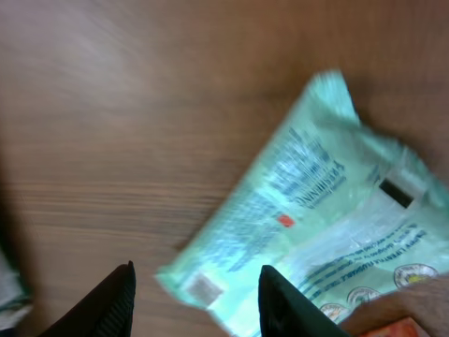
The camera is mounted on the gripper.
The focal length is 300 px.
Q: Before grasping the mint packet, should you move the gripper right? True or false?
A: true
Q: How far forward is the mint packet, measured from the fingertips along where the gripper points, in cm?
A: about 1.5 centimetres
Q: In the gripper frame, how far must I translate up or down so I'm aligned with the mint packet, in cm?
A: up 1.5 centimetres
